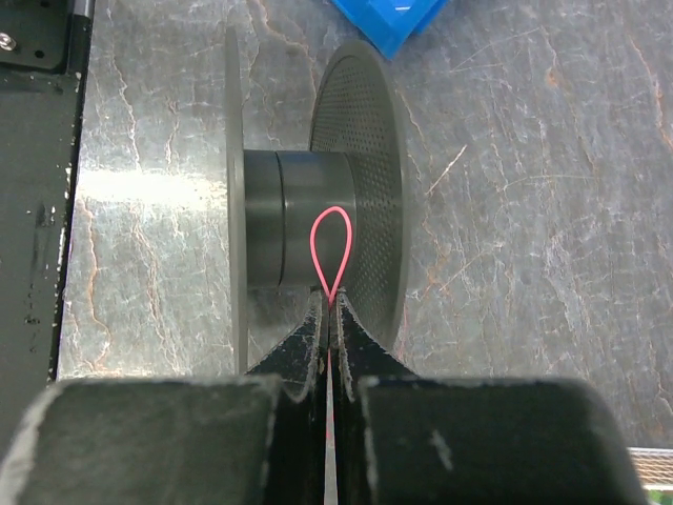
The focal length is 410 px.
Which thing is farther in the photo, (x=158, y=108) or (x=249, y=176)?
(x=158, y=108)

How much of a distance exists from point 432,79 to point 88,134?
12.06 inches

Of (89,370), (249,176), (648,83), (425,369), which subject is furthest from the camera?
(648,83)

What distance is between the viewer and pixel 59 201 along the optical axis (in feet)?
0.999

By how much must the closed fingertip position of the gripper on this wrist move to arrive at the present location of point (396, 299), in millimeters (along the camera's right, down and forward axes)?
(29, 1, 25)

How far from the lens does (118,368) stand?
1.002 feet

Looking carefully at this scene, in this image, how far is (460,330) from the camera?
0.380 meters

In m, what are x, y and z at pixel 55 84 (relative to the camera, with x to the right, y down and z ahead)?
(-0.213, -0.128, 0.309)

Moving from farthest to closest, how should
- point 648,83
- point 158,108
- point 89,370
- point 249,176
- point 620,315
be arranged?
point 648,83
point 620,315
point 158,108
point 89,370
point 249,176

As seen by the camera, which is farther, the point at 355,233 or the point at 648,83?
the point at 648,83

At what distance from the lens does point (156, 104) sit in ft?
1.080

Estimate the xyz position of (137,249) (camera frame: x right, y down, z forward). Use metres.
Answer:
(-0.153, -0.003, 0.316)

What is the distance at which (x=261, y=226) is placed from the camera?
203 mm

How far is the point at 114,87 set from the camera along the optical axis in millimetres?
322

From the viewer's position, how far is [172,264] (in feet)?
1.056

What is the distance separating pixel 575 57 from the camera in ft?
1.462

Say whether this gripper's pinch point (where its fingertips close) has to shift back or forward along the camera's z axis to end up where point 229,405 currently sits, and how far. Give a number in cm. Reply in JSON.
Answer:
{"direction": "back", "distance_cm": 11.3}

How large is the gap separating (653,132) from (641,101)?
37 mm

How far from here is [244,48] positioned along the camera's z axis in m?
0.352

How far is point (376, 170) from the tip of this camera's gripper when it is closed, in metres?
0.072

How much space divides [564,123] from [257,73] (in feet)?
1.055

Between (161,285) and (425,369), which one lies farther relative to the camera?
(425,369)

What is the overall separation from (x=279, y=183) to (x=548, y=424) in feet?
0.619

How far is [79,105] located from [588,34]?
20.35 inches

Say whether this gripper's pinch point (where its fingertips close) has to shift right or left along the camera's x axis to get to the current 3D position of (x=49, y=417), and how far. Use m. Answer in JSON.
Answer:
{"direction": "left", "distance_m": 0.020}

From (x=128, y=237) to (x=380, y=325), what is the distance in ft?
0.736

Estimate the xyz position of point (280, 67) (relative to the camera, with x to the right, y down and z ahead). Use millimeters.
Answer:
(-48, -162, 359)
